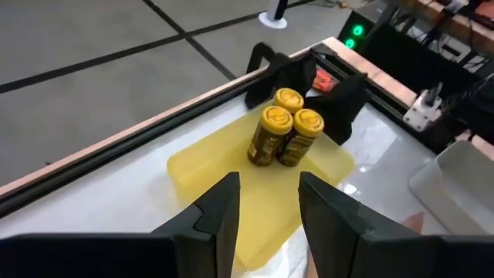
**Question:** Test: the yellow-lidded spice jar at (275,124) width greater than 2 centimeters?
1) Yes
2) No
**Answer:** 1)

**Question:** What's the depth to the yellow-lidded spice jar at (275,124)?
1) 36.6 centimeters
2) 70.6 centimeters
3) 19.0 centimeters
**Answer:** 1)

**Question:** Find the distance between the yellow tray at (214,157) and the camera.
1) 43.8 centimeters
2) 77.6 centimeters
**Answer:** 1)

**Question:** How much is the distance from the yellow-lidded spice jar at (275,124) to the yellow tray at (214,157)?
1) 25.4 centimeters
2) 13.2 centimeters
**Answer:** 2)

